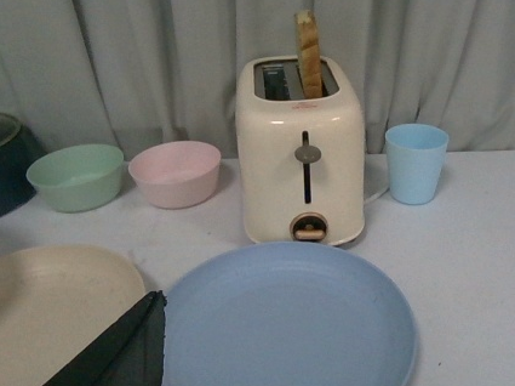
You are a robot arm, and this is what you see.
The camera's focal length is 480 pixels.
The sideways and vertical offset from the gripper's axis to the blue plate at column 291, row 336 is 1.9 centimetres left and 25.8 centimetres down.
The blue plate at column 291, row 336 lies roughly 34.3 centimetres from the fingertips.
